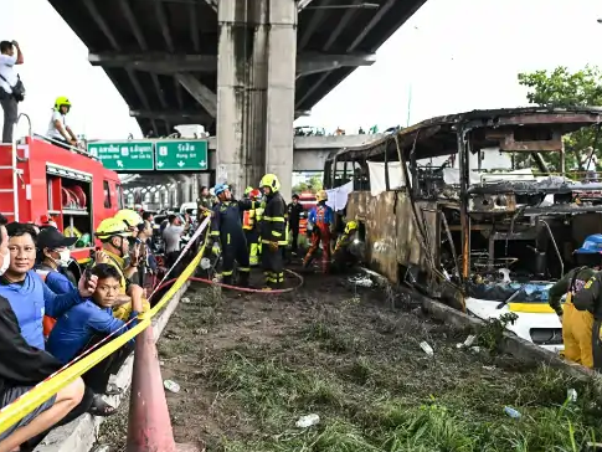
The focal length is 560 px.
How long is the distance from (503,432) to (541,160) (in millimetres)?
5118

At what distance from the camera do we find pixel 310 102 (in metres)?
43.5

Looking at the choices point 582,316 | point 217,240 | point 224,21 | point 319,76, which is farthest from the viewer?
point 319,76

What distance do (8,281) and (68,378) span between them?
43.9 inches

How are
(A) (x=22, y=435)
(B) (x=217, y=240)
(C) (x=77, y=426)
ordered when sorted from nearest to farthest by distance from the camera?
(A) (x=22, y=435) → (C) (x=77, y=426) → (B) (x=217, y=240)

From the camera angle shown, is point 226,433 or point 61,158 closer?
point 226,433

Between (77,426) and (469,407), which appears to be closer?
(77,426)

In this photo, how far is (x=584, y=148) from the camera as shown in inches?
360

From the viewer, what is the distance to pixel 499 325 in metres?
5.48

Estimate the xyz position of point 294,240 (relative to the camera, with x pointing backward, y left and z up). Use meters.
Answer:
(-15.43, 0.18, -0.39)

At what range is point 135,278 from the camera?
5243 millimetres

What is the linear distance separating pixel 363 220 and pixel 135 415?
802 cm

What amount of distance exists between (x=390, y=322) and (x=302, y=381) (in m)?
2.35

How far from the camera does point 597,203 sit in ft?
20.6

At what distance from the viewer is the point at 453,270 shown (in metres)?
6.78

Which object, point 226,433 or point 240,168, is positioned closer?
point 226,433

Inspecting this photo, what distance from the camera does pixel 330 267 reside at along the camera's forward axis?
37.9 feet

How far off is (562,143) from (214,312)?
4.62 metres

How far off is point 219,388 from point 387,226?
16.9 feet

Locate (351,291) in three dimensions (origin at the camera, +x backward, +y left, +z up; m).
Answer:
(-9.05, -0.81, -1.04)

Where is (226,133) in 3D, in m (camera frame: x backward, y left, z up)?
(-17.89, 2.37, 2.94)

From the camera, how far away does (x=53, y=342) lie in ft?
11.5

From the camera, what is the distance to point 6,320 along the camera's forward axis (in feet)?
7.68
